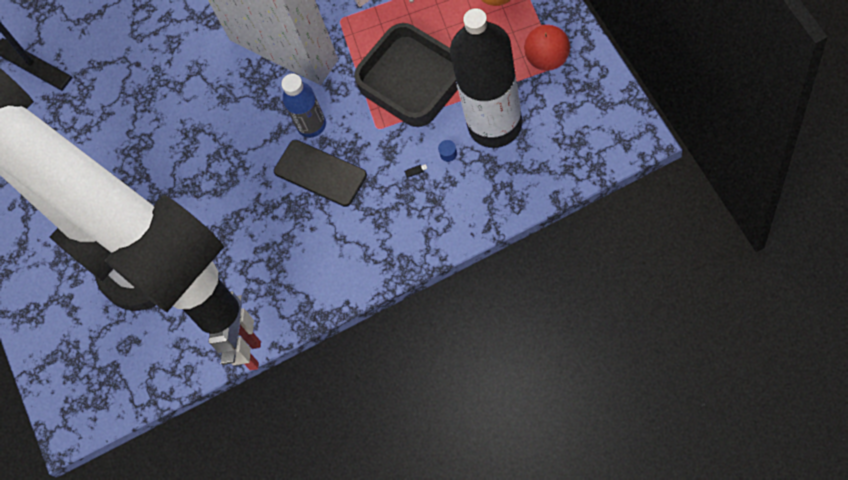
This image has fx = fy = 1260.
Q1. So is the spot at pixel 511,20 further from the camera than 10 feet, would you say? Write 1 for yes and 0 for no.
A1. 0

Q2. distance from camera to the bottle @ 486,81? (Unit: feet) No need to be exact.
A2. 6

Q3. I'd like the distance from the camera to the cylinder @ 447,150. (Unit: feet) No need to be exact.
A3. 6

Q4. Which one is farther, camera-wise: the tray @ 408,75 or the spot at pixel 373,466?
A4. spot at pixel 373,466

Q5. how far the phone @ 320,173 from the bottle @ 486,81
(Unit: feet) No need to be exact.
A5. 1

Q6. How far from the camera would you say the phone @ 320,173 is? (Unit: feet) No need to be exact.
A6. 7

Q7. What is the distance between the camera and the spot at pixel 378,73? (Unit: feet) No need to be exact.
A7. 7

